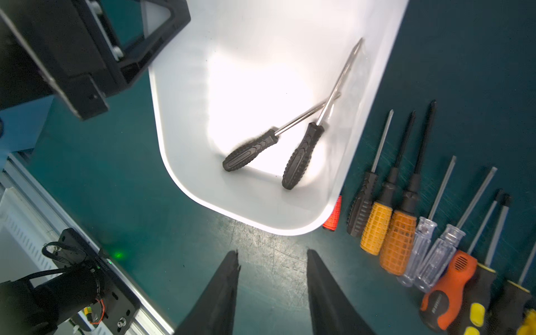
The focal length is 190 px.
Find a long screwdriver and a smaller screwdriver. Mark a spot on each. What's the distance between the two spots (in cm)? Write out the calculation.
Long screwdriver: at (298, 162), depth ≈ 20.0 cm
Smaller screwdriver: at (244, 154), depth ≈ 21.6 cm
Gap across the image ≈ 6.0 cm
Depth gap = 21.6 - 20.0 = 1.6 cm
Straight-line distance = sqrt(gap across the image^2 + depth gap^2) = sqrt(6.0^2 + 1.6^2) = 6.2 cm
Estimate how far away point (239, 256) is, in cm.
27.3
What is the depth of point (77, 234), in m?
0.348
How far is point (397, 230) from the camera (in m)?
0.203
